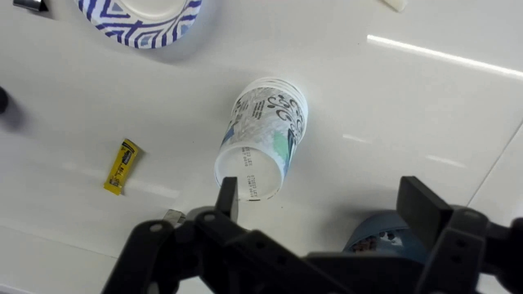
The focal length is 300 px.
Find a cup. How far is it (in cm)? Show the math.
Position in the image: (267, 123)
Opposite edges: (227, 128), (294, 150)
Apparent size = √((294 − 227)² + (150 − 128)²) = 71 px
True size ≈ 6.6 cm
Distance = focal length × true size ÷ apparent size = 300 × 6.6 ÷ 71 = 27.9 cm
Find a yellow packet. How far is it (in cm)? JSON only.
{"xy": [128, 152], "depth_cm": 44.0}
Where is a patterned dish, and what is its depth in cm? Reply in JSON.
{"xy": [139, 32], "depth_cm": 33.1}
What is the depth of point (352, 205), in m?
0.431
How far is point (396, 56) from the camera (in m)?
0.324
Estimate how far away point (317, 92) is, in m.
0.358
